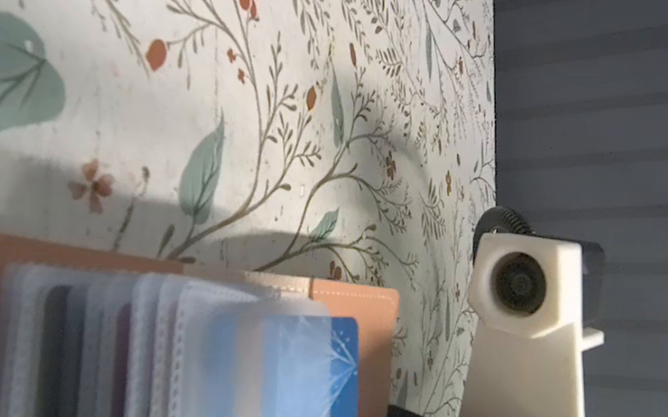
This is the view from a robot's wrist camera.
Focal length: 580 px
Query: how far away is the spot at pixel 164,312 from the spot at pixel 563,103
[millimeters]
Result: Around 636 millimeters, point to point.
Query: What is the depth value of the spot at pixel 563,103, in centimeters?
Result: 65.3 centimeters, roughly.
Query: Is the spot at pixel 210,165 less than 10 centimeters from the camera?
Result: No
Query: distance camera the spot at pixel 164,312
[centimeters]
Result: Estimated at 10.0 centimeters.
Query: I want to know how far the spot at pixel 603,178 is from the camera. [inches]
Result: It's about 24.7 inches away.
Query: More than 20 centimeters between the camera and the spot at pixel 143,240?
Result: No
